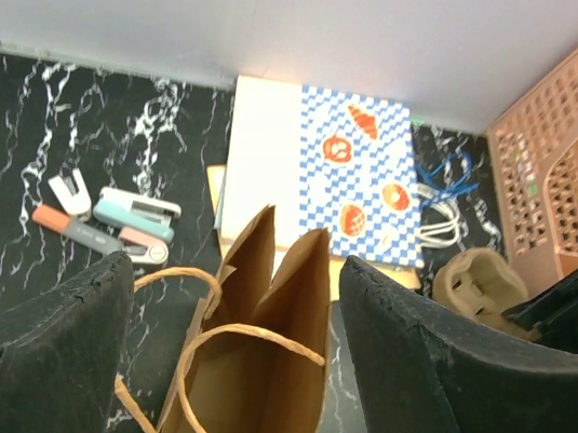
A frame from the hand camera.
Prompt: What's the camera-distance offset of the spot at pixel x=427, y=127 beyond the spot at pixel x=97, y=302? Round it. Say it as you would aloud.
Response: sixty-nine centimetres

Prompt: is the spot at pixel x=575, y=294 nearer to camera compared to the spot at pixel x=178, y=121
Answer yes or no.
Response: yes

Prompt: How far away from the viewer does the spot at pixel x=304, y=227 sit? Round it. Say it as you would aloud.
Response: sixty-three centimetres

